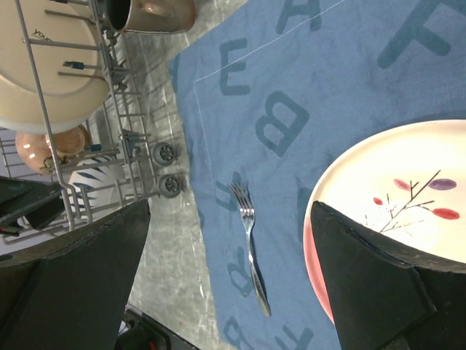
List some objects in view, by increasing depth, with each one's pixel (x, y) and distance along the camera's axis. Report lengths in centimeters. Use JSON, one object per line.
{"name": "cream plate", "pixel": [406, 184], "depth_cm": 20.2}
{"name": "blue cloth placemat", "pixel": [267, 99], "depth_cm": 28.1}
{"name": "brown metal mug", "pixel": [139, 16], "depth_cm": 29.2}
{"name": "silver fork", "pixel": [246, 208], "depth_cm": 32.8}
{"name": "metal dish rack", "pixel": [127, 144], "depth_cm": 38.0}
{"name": "cream plate", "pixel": [70, 100], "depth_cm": 39.0}
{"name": "brown bowl", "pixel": [34, 150], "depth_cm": 53.1}

